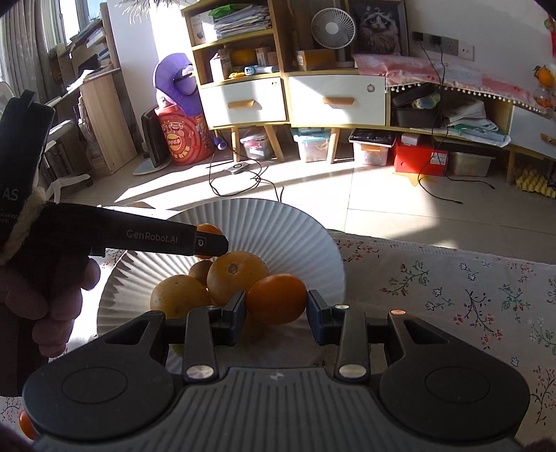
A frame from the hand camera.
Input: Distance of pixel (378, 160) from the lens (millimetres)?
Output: That's 982 mm.
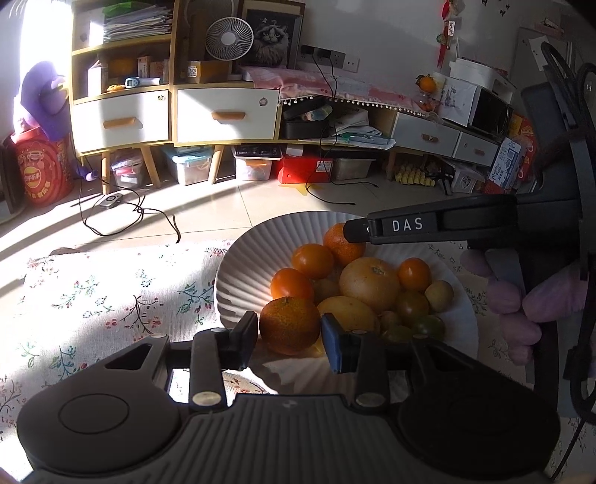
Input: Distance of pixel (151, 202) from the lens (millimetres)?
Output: That's 905 mm.
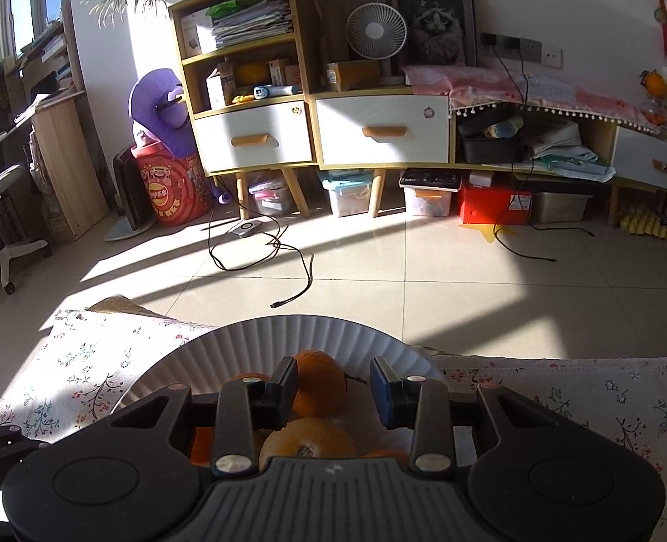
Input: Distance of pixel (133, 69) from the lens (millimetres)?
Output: That's 1065 mm.
